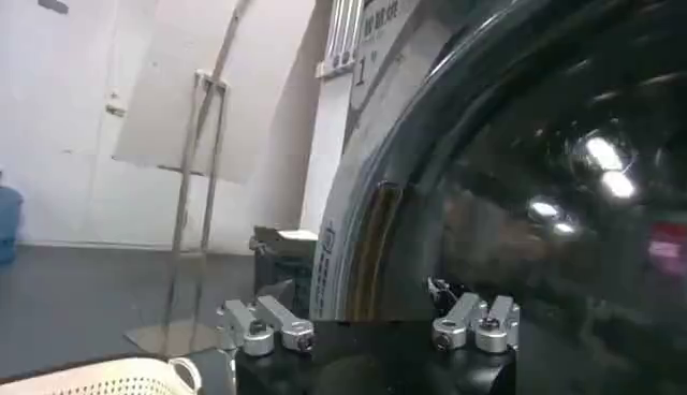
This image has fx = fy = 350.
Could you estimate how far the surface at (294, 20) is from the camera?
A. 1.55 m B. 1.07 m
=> A. 1.55 m
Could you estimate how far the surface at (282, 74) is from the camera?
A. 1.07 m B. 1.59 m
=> B. 1.59 m
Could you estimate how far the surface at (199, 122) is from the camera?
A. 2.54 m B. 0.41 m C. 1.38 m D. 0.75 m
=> C. 1.38 m
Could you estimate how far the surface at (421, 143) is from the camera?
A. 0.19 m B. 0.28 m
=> B. 0.28 m
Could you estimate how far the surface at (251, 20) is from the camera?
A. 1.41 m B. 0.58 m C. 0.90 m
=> A. 1.41 m
